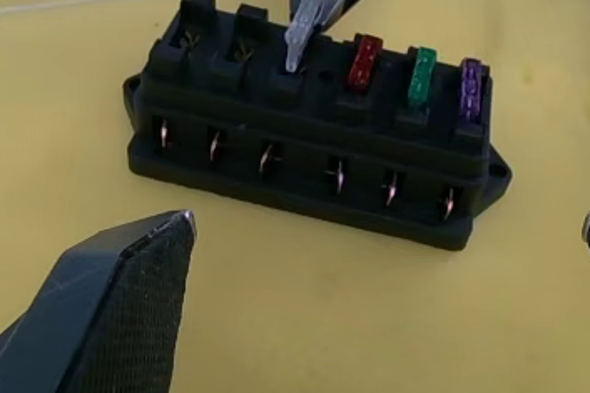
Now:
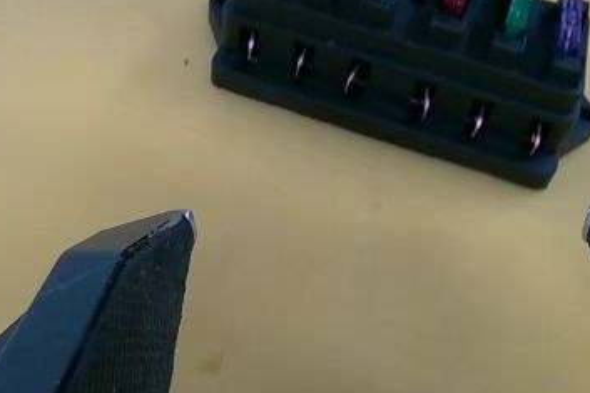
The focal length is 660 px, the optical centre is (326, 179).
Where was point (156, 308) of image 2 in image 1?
on the gripper
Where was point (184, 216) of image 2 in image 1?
on the gripper
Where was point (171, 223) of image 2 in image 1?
on the gripper
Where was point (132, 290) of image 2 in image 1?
on the gripper
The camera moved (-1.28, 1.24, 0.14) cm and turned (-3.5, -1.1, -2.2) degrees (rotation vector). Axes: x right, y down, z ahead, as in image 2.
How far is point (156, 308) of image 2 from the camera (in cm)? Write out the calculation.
Match in image 1: it moves with the camera, so can't triangulate
Depth: about 8.6 cm
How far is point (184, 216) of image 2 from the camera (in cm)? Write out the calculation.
Match in image 1: it moves with the camera, so can't triangulate
Depth: about 10.1 cm
